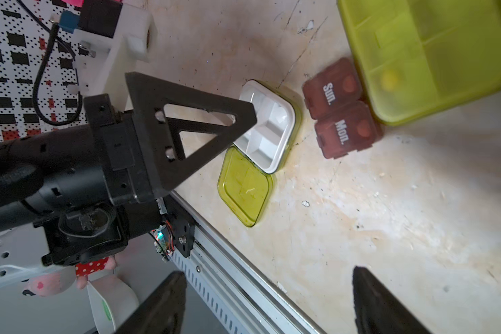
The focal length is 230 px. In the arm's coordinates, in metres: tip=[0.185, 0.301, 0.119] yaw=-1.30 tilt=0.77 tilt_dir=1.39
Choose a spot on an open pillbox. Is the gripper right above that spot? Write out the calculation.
Open pillbox: pixel (265, 126)
Spot straight below the gripper: (361, 212)
Error right in the picture ≈ -0.091 m
Error up in the picture ≈ 0.061 m
Picture right, in the arm's axes = (cos(yaw), sin(yaw)) = (cos(-1.30), sin(-1.30)) = (0.267, -0.964)
Picture up, in the arm's axes = (-sin(yaw), cos(yaw)) = (0.964, 0.267)
Move = error right * picture right + error up * picture up = -0.091 * (0.267, -0.964) + 0.061 * (0.964, 0.267) = (0.035, 0.104) m
New position = tip + move = (0.185, 0.301) + (0.035, 0.104) = (0.220, 0.405) m
Length of the move = sqrt(0.035^2 + 0.104^2) = 0.110 m
Lined up (within 0.02 m)? 0.110 >= 0.02, so no
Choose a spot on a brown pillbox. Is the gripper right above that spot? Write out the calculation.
Brown pillbox: pixel (340, 111)
Spot straight below the gripper: (361, 212)
Error right in the picture ≈ -0.009 m
Error up in the picture ≈ 0.071 m
Picture right, in the arm's axes = (cos(yaw), sin(yaw)) = (cos(-1.30), sin(-1.30)) = (0.267, -0.964)
Picture up, in the arm's axes = (-sin(yaw), cos(yaw)) = (0.964, 0.267)
Move = error right * picture right + error up * picture up = -0.009 * (0.267, -0.964) + 0.071 * (0.964, 0.267) = (0.066, 0.028) m
New position = tip + move = (0.185, 0.301) + (0.066, 0.028) = (0.251, 0.329) m
Length of the move = sqrt(0.066^2 + 0.028^2) = 0.072 m
Lined up (within 0.02 m)? 0.072 >= 0.02, so no
